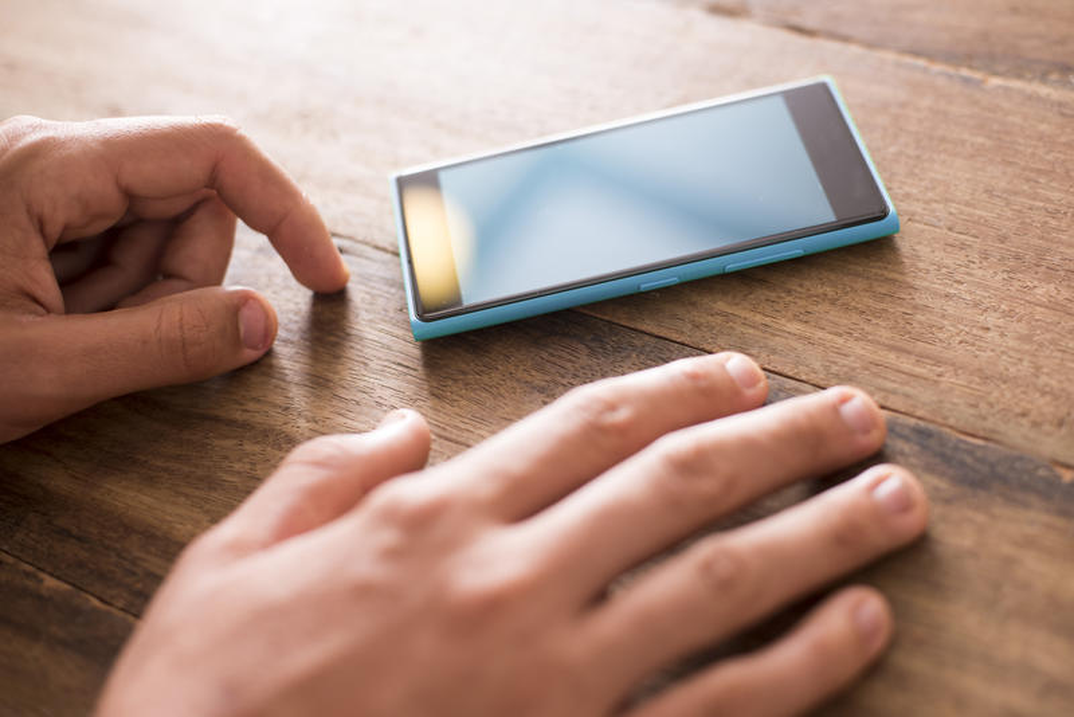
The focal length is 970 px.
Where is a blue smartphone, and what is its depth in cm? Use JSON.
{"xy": [634, 206], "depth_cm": 26.0}
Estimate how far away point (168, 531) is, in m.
0.229
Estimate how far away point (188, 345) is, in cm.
23.7
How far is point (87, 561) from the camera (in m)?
0.227
